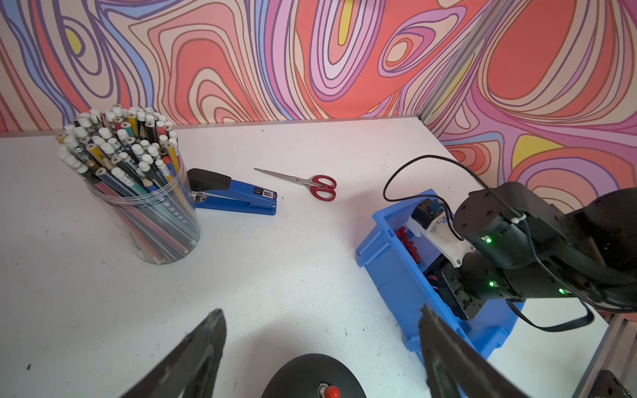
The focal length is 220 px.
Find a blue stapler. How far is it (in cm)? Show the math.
Pixel: (220, 192)
Edges: (229, 210), (233, 180)
Span in pixels = √((233 - 229)² + (210 - 180)²) = 30 px
Physical span ≈ 5.3 cm
Depth = focal length · physical span / span in pixels = 220 · 5.3 / 30 = 38.9 cm
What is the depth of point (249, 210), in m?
0.398
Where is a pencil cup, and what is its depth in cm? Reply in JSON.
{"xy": [156, 217], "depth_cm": 24.7}
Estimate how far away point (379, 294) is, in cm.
38.7
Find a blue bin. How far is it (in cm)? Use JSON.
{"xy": [405, 291], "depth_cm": 33.6}
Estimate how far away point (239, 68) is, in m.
0.472
